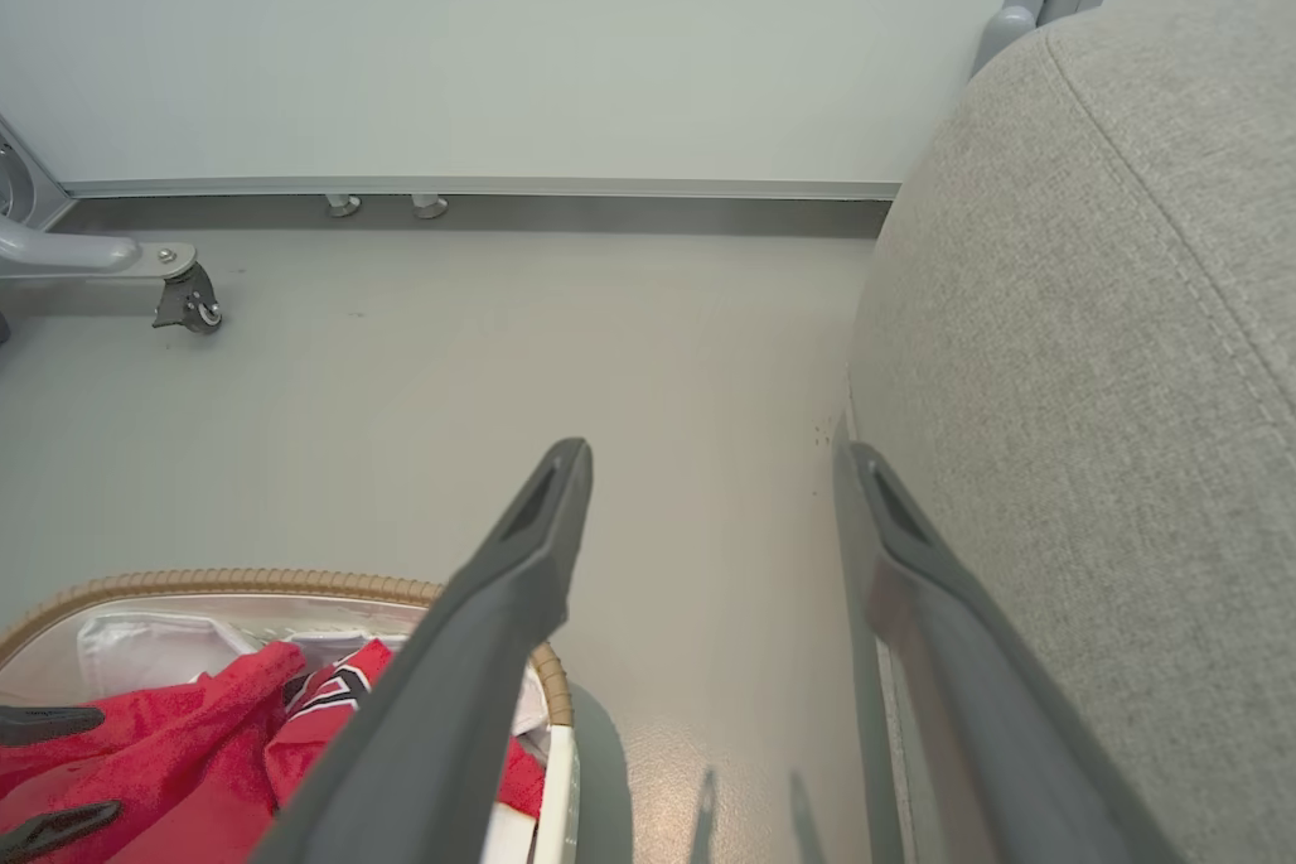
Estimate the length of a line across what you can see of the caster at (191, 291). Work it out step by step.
Actual size ≈ 6.0 cm
Endpoints: (186, 328), (196, 263)
Apparent size = √((196 - 186)² + (328 - 263)²) = 66 px
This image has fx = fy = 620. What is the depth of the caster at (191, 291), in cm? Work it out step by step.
Distance = focal length × actual size / apparent size = 620 × 6.0 / 66 = 56.4 cm
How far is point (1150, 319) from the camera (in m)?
0.154
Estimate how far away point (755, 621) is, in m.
0.396
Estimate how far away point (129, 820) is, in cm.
22.9
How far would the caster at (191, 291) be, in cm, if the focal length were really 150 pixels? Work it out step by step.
Distance = focal length × actual size / apparent size = 150 × 6.0 / 66 = 13.6 cm
